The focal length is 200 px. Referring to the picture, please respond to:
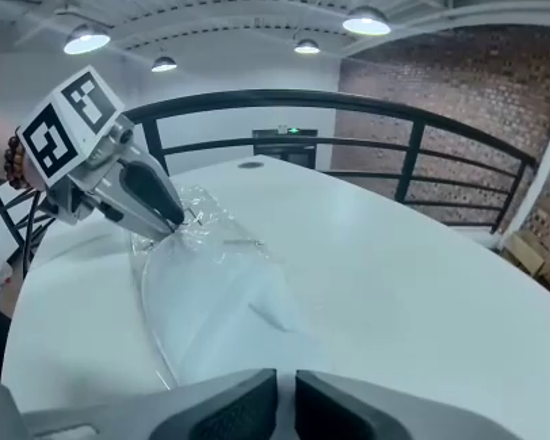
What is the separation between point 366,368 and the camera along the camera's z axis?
0.109 metres

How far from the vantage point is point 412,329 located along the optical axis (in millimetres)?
131

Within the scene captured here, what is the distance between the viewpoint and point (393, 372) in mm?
104

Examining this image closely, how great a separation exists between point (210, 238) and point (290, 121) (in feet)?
19.936

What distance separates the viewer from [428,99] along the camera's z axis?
2433 millimetres

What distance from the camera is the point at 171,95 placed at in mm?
4755

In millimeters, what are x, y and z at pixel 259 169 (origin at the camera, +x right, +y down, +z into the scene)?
(-37, -119, 495)

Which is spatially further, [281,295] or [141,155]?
[141,155]

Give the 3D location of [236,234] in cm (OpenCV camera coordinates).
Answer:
(-4.8, 1.8, 25.4)

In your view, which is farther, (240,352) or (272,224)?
(272,224)

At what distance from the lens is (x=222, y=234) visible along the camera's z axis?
25.3cm

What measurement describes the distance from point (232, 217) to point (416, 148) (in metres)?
1.229

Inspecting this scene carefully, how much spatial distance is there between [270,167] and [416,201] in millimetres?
1224

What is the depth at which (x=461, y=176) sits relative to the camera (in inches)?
80.02

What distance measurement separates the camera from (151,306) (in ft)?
0.530

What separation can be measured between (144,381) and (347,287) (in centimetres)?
18.9

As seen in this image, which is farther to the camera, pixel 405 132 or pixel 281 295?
pixel 405 132

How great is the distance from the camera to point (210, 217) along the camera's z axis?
297 millimetres

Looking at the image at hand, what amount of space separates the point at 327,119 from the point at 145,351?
6.541 m

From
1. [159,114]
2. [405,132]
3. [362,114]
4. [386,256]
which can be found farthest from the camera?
[362,114]

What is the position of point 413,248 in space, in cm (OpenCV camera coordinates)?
(17.3, 2.9, 22.4)

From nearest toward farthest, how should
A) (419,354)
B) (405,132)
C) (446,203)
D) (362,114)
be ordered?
(419,354) < (446,203) < (405,132) < (362,114)

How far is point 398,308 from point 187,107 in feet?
3.408
